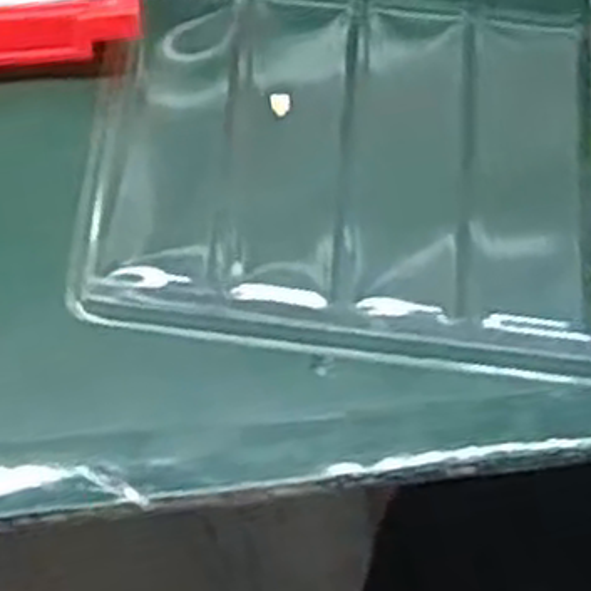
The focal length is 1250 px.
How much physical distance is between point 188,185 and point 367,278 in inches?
2.78

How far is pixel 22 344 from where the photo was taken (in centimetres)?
41.1

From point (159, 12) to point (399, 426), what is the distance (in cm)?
17.5

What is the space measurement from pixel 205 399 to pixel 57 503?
0.057 m

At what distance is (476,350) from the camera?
0.420 metres

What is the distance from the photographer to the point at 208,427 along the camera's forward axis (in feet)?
1.321

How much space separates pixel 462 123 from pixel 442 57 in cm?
2.6

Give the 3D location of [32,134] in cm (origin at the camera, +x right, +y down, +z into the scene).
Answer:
(-9.4, -5.7, 43.8)

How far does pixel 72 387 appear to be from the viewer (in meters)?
0.408

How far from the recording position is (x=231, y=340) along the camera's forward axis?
1.363 ft

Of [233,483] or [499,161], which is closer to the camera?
[233,483]

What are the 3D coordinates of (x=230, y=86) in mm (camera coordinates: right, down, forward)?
(-24, -76, 449)

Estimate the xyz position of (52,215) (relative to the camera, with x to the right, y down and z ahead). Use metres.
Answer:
(-0.084, -0.028, 0.427)

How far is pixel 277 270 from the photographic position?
0.430 meters

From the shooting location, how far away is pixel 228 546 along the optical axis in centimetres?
108.1

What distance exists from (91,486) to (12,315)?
0.210ft

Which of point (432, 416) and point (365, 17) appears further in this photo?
point (365, 17)

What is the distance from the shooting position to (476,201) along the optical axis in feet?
1.446

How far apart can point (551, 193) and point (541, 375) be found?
6.7 cm

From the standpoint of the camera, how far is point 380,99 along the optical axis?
1.483ft

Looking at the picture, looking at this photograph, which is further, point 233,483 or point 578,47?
point 578,47
